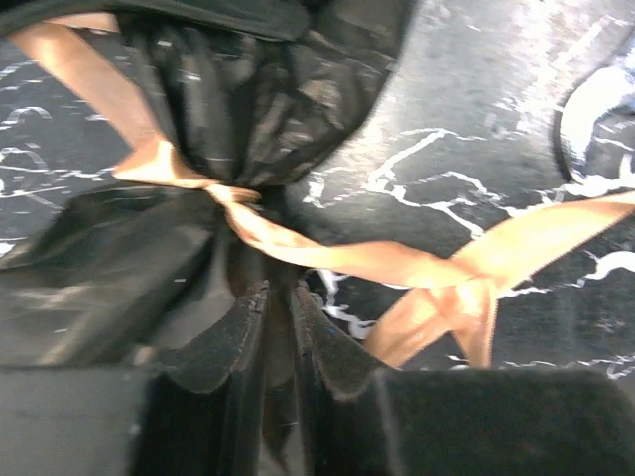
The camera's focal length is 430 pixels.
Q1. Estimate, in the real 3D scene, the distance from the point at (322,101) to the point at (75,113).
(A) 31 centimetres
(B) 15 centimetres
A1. (B) 15 centimetres

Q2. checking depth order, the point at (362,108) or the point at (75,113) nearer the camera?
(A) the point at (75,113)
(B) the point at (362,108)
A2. (B) the point at (362,108)

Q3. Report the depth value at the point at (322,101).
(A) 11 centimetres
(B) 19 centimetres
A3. (B) 19 centimetres

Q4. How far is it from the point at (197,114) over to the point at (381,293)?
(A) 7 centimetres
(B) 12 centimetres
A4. (B) 12 centimetres

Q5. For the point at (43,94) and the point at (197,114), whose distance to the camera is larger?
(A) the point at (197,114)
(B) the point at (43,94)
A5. (B) the point at (43,94)

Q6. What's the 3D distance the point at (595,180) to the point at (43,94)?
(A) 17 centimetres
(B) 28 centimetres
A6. (B) 28 centimetres

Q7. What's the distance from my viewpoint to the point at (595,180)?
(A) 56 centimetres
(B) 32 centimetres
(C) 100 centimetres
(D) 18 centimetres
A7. (D) 18 centimetres

